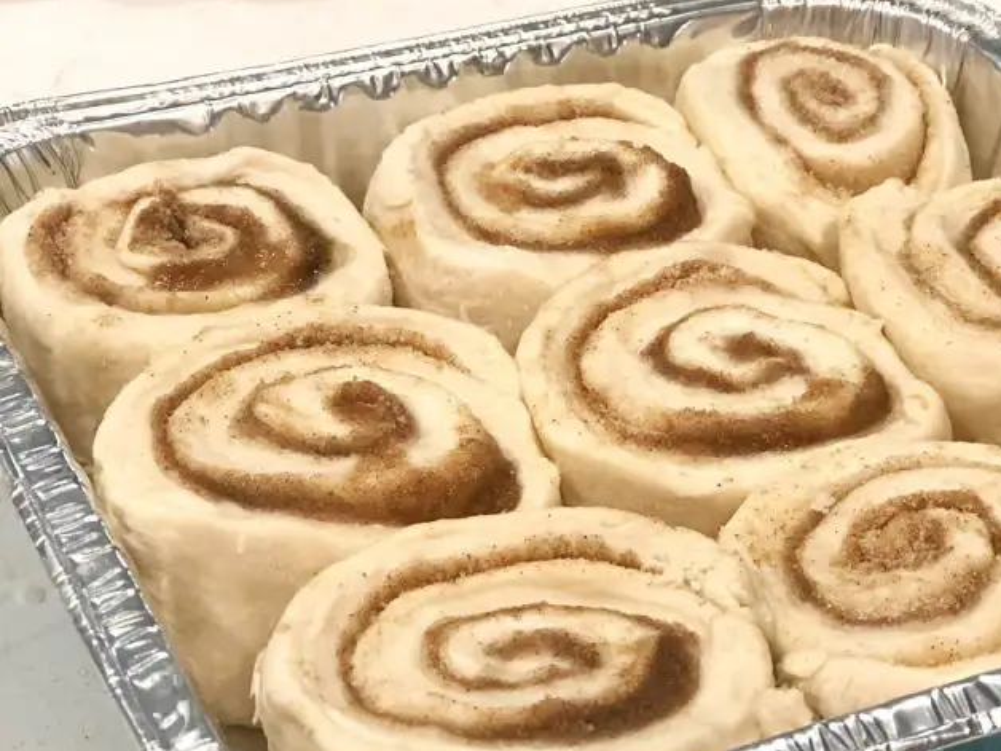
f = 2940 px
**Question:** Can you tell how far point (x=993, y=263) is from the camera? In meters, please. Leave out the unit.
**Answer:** 0.539

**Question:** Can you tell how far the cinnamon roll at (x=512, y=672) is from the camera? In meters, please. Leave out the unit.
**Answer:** 0.441

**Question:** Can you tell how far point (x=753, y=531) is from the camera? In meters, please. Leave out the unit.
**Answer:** 0.477

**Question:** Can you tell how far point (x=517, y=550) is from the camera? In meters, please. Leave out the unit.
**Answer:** 0.465

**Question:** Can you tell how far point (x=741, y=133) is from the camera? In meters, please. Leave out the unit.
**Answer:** 0.581

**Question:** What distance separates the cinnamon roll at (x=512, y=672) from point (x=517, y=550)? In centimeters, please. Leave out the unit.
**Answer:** 2.9

